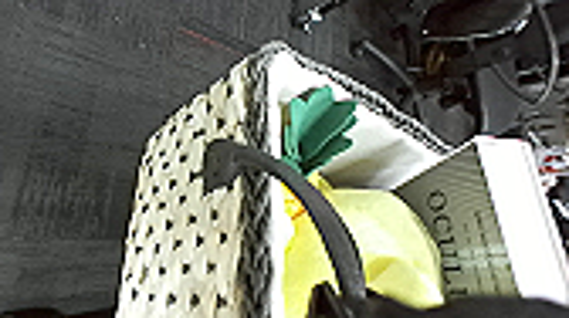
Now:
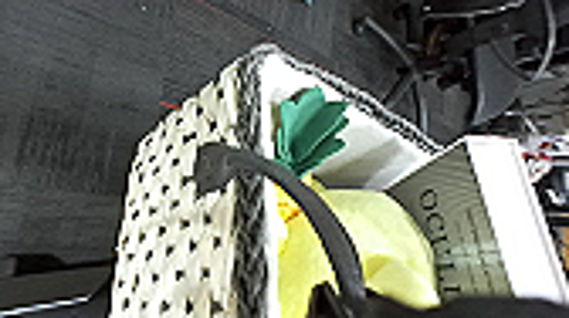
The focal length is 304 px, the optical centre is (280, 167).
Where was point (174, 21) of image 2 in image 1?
[173, 58]
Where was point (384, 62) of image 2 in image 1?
[384, 83]
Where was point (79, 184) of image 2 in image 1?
[79, 230]
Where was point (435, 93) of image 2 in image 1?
[437, 112]
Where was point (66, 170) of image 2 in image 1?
[64, 218]
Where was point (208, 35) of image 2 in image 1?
[207, 69]
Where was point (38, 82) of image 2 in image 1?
[36, 129]
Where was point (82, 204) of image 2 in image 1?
[82, 251]
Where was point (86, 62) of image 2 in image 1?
[85, 105]
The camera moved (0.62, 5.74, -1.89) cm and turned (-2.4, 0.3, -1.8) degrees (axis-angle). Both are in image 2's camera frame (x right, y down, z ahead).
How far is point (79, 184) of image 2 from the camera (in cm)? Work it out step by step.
Same point in image 1: (79, 230)
Lens distortion: small
Corrected for the turn = (79, 230) rotated by (2.4, -0.3, 1.8) degrees = (77, 211)
Parallax in y = 211 - 184 = 27 px
Pixels from centre = 211 - 167 = 44 px
Depth = (focal length × move down - pixels from centre × move ahead) / parallax = (304 × 5.74 - 44 × (-1.89)) / 27 = (1744.96 - (-83.16)) / 27 = 1828.12 / 27 = 67.7 cm
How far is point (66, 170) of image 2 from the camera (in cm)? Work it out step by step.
Same point in image 1: (64, 218)
Lens distortion: small
Corrected for the turn = (64, 218) rotated by (2.4, -0.3, 1.8) degrees = (62, 198)
Parallax in y = 198 - 170 = 28 px
Pixels from centre = 198 - 167 = 31 px
Depth = (focal length × move down - pixels from centre × move ahead) / parallax = (304 × 5.74 - 31 × (-1.89)) / 28 = (1744.96 - (-58.59)) / 28 = 1803.55 / 28 = 64.4 cm
